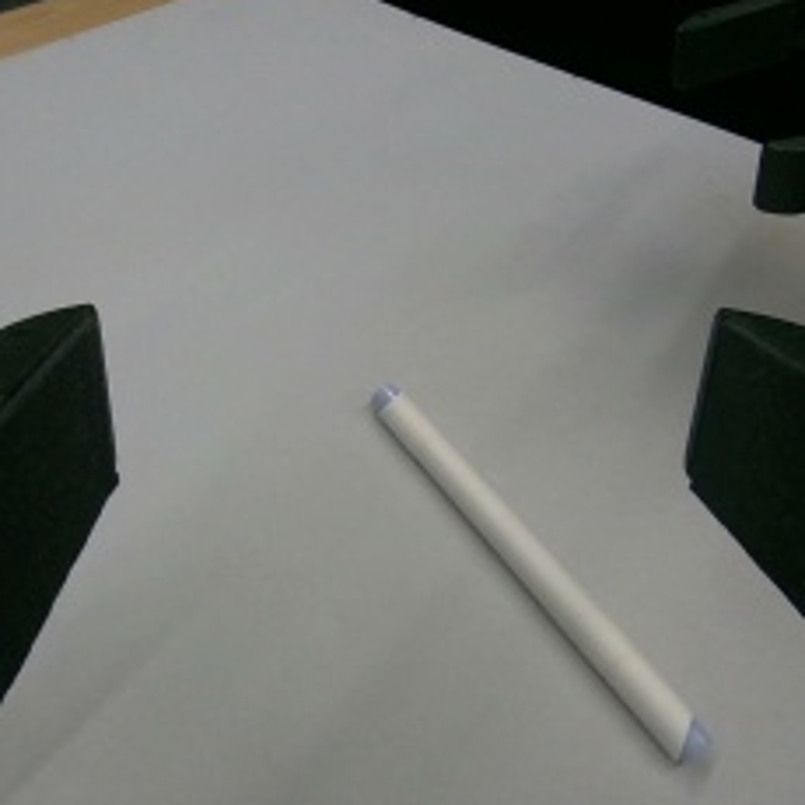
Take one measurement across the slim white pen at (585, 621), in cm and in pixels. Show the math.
True size ≈ 14.5 cm
Edge pixels: (386, 389), (697, 753)
Apparent size = sqrt((697 - 386)^2 + (753 - 389)^2) = 479 px
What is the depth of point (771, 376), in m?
0.09
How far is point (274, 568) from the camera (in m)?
0.23
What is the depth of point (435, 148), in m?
0.42
